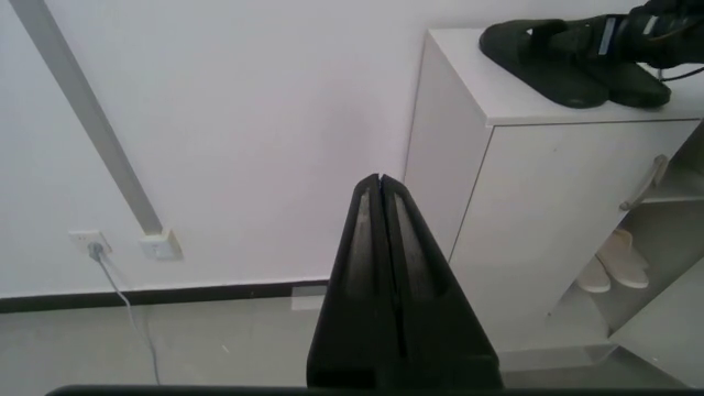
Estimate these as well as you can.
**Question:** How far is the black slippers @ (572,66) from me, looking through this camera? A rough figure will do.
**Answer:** 445 mm.

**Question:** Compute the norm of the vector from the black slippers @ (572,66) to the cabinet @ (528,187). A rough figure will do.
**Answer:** 157 mm.

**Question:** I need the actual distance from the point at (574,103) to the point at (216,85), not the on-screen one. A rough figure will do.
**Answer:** 560 mm.

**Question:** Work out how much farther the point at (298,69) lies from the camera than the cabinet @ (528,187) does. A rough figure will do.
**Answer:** 179 mm.

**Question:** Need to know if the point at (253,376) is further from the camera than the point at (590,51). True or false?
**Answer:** True.

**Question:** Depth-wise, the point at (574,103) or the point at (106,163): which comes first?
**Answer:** The point at (574,103).

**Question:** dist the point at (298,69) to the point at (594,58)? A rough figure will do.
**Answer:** 444 mm.

